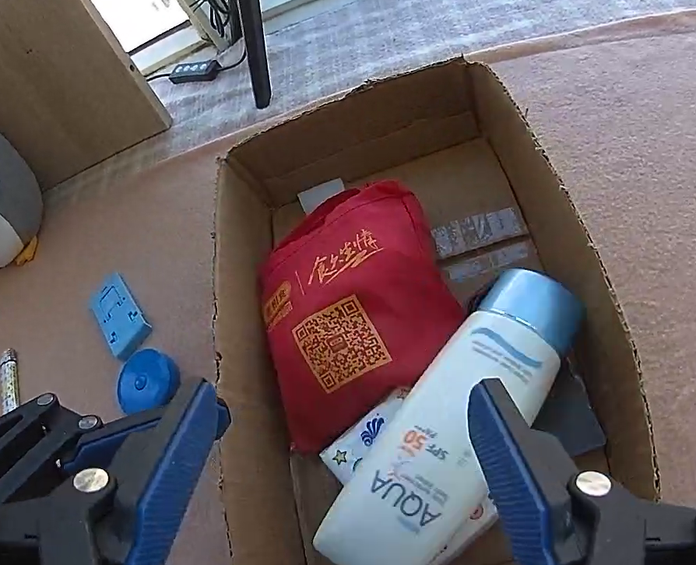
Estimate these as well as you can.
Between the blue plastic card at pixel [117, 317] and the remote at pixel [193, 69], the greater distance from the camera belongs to the remote.
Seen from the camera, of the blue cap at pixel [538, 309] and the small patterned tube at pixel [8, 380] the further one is the small patterned tube.
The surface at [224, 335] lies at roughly 22.8 centimetres from the camera.
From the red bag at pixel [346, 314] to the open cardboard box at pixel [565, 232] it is 10.6 centimetres.
